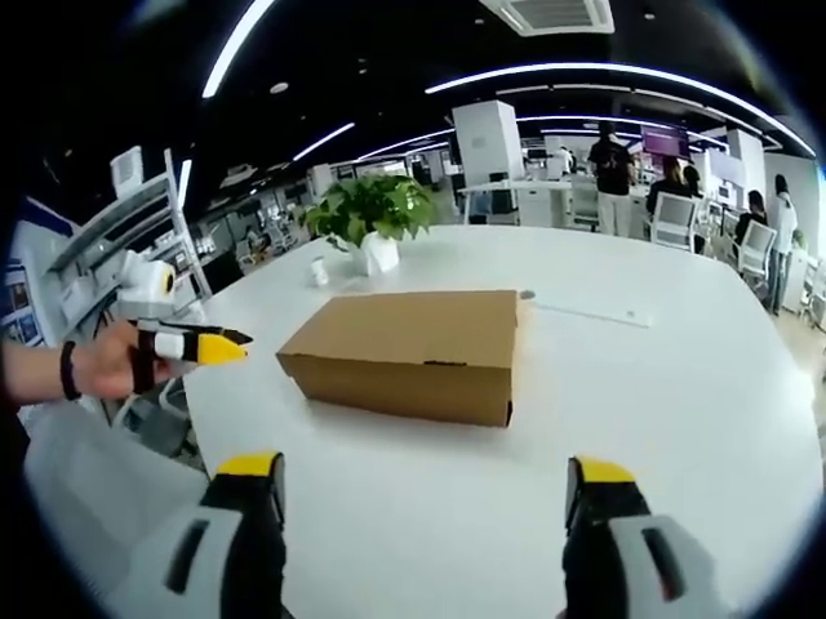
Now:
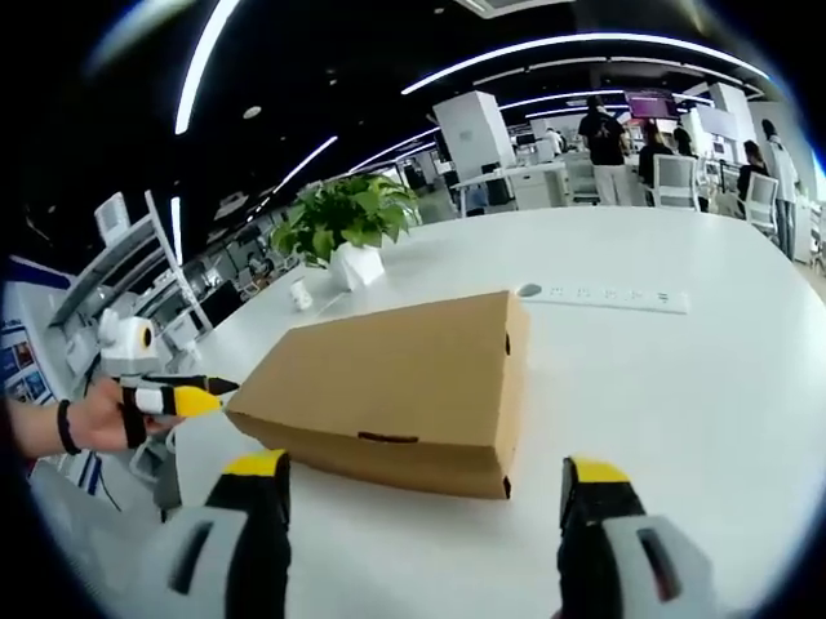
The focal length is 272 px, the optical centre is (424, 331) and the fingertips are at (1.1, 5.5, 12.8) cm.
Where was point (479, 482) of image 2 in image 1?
[485, 406]
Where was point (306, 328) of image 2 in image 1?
[348, 297]
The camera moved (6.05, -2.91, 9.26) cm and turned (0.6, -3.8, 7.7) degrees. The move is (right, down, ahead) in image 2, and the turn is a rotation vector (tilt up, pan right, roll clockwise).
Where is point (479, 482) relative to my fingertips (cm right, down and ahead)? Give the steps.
Match in image 1: (485, 406)
Lens distortion: too large to triangulate
Estimated depth ≈ 15.4 cm
Right of the camera ≈ 3.5 cm
Down from the camera ≈ 9.8 cm
Offset = (right, down, depth) - fingertips = (3.5, 9.8, 15.4) - (1.1, 5.5, 12.8) = (2.4, 4.3, 2.6) cm
Would the fingertips close on that exact spot? no
